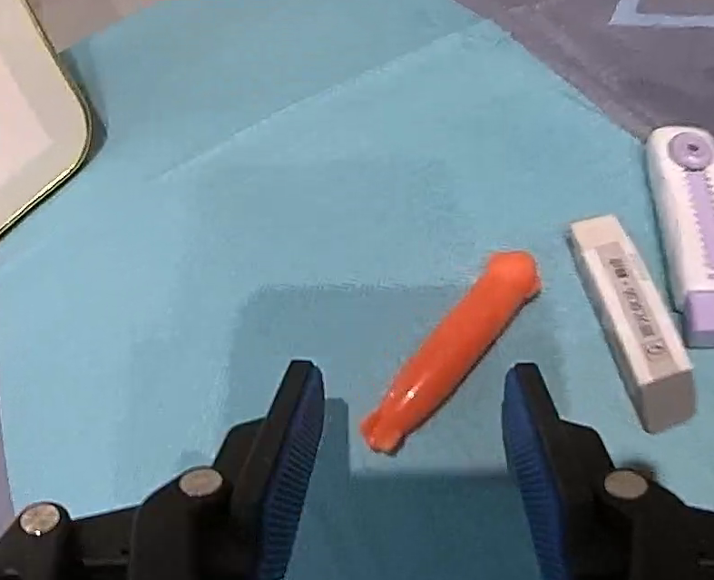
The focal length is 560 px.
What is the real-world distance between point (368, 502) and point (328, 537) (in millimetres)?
14

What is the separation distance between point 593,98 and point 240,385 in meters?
0.163

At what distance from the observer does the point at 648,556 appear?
0.060 meters

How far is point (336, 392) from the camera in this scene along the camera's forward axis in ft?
0.495

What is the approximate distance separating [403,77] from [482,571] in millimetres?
184

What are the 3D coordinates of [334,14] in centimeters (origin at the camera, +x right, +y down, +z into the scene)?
(-1.4, -13.8, 25.8)

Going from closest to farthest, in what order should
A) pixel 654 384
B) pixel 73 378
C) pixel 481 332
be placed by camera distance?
pixel 654 384 < pixel 481 332 < pixel 73 378

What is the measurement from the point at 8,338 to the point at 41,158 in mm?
83

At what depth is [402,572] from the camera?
0.121 metres

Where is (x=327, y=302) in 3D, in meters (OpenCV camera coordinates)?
(-0.009, 0.004, 0.167)

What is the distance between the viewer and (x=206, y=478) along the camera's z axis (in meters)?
0.083

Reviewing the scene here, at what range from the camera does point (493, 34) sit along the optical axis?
0.223 meters

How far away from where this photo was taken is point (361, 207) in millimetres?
184

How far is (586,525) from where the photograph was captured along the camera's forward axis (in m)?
0.071

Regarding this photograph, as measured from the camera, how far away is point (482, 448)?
13.4cm

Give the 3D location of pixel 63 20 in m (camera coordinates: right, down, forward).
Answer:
(-0.301, -0.255, 0.451)

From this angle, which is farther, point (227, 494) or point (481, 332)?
point (481, 332)

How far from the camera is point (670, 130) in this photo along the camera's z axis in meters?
0.157

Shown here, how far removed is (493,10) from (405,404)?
0.195 meters

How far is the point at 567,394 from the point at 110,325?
0.146m

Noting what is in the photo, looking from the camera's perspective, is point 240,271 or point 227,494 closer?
point 227,494

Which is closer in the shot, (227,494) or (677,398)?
(227,494)

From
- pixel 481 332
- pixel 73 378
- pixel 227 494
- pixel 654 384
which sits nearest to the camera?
pixel 227 494
